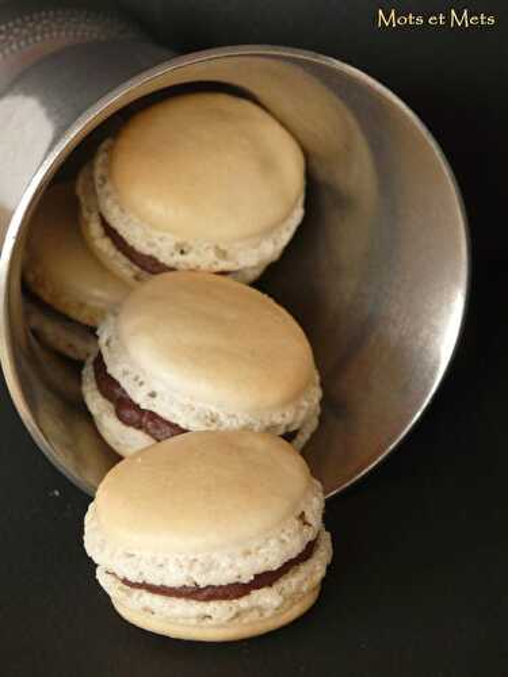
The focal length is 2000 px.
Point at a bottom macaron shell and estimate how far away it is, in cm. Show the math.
Pixel: (224, 628)
Edges: (123, 618), (316, 599)
Apparent size = sqrt((316 - 123)^2 + (618 - 599)^2) = 194 px
Real size ≈ 3.5 cm
Distance = focal length * real size / apparent size = 2000 * 3.5 / 194 = 36.1 cm
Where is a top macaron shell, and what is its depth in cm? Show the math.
Pixel: (203, 493)
Edges: (98, 512), (309, 474)
Apparent size = sqrt((309 - 98)^2 + (512 - 474)^2) = 214 px
Real size ≈ 3.8 cm
Distance = focal length * real size / apparent size = 2000 * 3.8 / 214 = 35.5 cm
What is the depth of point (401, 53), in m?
0.478
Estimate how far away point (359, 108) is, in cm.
41.1
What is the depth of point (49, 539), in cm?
39.2
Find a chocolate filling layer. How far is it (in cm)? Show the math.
Pixel: (137, 412)
Edges: (96, 385), (291, 439)
Apparent size = sqrt((291 - 96)^2 + (439 - 385)^2) = 202 px
Real size ≈ 4.0 cm
Distance = focal length * real size / apparent size = 2000 * 4.0 / 202 = 39.6 cm
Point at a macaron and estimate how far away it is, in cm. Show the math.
Pixel: (209, 535)
Edges: (84, 540), (325, 532)
Apparent size = sqrt((325 - 84)^2 + (540 - 532)^2) = 241 px
Real size ≈ 4.3 cm
Distance = focal length * real size / apparent size = 2000 * 4.3 / 241 = 35.7 cm
